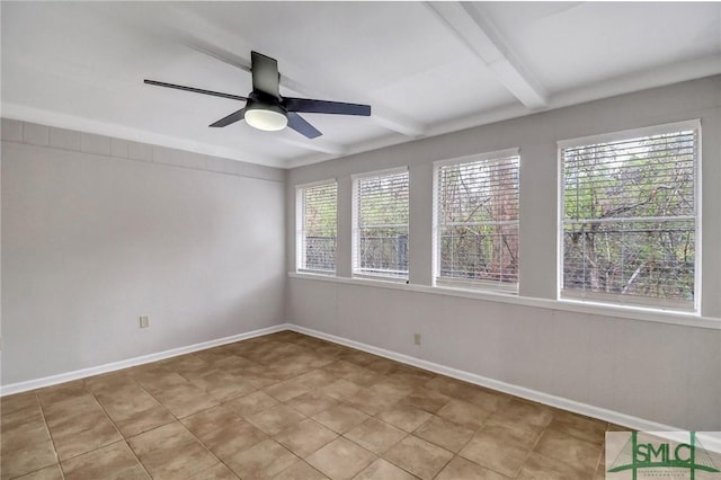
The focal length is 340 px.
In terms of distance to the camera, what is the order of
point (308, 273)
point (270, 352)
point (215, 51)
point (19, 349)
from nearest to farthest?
point (215, 51) < point (19, 349) < point (270, 352) < point (308, 273)

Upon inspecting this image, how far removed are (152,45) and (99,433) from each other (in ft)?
8.93

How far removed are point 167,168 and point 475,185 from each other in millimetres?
3563

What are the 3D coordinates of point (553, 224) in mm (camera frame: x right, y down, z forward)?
(1647, -130, 2906)

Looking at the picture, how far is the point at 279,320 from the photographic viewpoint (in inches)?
210

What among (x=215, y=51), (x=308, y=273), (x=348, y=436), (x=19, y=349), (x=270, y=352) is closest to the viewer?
(x=215, y=51)

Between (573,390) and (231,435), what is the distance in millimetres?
2718

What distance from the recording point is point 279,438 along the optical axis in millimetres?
2430

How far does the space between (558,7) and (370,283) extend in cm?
321

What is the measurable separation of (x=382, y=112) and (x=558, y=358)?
2641 millimetres

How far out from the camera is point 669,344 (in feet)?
7.99

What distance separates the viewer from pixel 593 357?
2732 millimetres

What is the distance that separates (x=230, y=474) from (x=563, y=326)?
8.90 ft

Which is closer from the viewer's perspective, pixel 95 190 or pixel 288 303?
pixel 95 190

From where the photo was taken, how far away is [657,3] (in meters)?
1.75

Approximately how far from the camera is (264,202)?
512cm

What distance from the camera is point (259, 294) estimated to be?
5.07 metres

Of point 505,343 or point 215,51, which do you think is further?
point 505,343

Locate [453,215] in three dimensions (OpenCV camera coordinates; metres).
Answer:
(0.98, -0.26, 3.59)

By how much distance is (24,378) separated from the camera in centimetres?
318

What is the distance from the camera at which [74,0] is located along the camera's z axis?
1.73 m

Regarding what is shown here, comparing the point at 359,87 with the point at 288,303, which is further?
the point at 288,303

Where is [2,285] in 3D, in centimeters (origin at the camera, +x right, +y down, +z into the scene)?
(-323, 41, 308)
